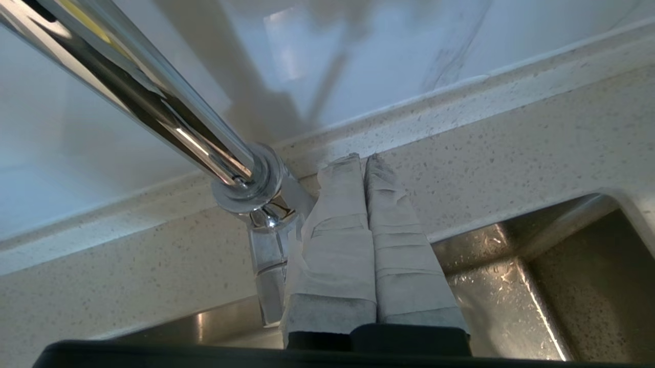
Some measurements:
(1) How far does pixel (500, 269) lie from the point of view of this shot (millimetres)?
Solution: About 457 mm.
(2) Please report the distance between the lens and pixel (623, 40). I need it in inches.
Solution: About 11.0 in.
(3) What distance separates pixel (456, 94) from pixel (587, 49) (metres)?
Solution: About 0.117 m.
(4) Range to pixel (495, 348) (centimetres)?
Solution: About 42.6 cm.
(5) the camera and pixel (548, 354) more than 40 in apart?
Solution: No.
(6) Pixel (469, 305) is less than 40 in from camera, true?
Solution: Yes.
